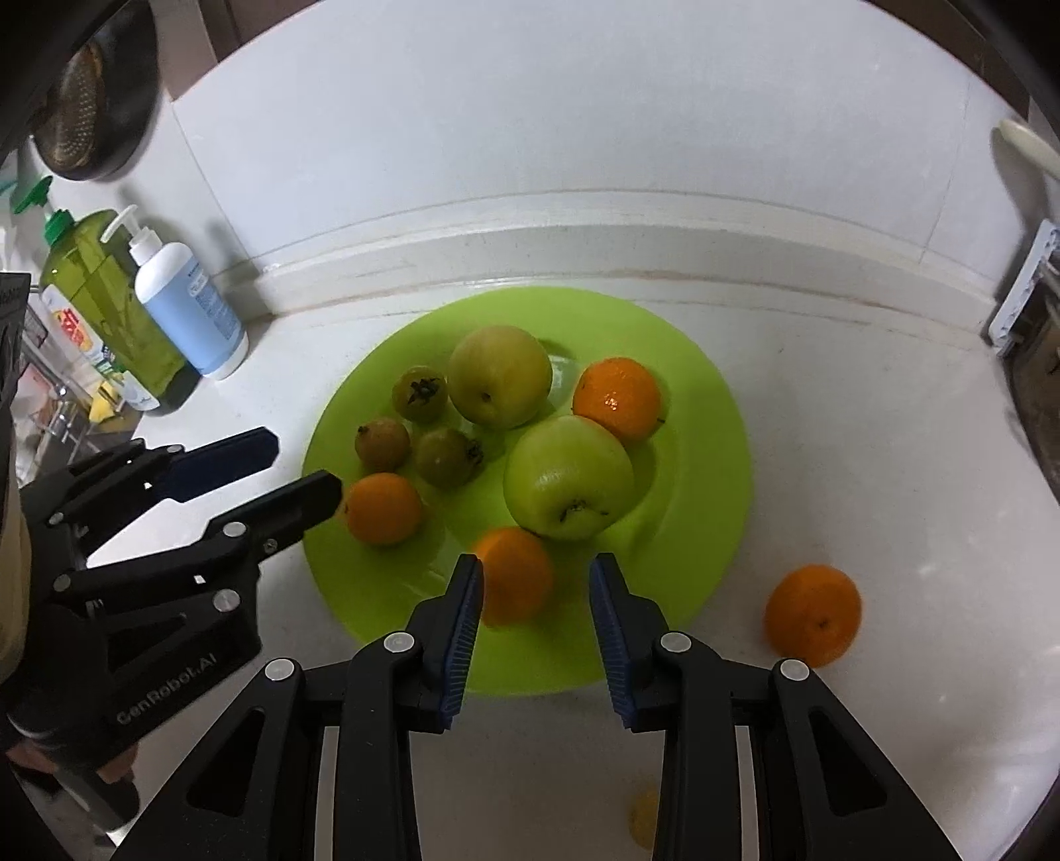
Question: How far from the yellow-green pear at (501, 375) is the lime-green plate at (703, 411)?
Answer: 9.6 centimetres

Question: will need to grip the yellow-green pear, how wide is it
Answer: 4.9 centimetres

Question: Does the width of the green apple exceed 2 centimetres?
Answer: Yes

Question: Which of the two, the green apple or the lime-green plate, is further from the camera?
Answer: The lime-green plate

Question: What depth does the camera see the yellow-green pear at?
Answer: 17.3 centimetres

